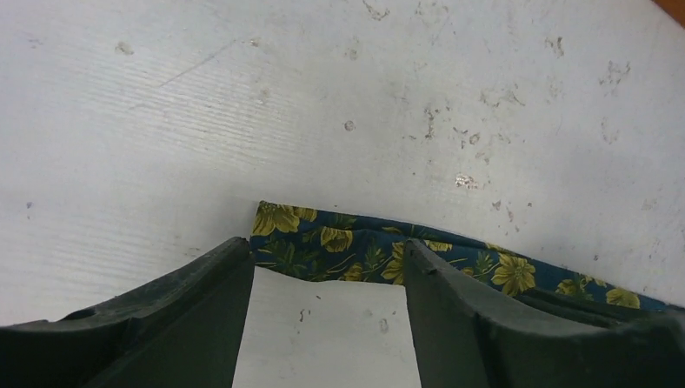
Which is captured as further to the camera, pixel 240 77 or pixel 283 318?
pixel 283 318

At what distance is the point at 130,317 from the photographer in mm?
69

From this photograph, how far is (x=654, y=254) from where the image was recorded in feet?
1.188

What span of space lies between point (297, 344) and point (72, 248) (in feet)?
0.486

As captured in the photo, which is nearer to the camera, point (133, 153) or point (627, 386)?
point (627, 386)

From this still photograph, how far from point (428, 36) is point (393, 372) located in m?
0.245

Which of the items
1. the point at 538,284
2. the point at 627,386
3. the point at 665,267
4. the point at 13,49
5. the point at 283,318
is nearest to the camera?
the point at 627,386

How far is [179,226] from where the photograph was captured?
8.76 inches

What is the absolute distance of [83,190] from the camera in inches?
8.07

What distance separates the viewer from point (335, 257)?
0.237 meters

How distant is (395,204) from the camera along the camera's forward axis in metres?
0.267

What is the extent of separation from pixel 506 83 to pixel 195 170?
0.767 feet

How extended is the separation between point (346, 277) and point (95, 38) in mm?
200

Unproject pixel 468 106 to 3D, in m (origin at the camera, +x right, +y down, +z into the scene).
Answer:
(0.093, -0.064, 0.280)

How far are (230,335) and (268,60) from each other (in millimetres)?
171

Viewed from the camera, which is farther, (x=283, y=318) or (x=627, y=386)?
(x=283, y=318)

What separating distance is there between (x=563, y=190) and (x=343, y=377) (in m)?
0.235

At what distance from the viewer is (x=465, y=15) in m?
0.273

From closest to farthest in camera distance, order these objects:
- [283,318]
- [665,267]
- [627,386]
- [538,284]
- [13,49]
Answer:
[627,386], [13,49], [283,318], [538,284], [665,267]

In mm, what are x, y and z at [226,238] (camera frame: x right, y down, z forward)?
(-72, 28, 232)

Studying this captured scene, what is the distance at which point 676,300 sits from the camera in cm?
38.0

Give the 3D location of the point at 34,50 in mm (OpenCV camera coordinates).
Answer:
(-160, -75, 193)

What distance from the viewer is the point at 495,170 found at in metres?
0.293
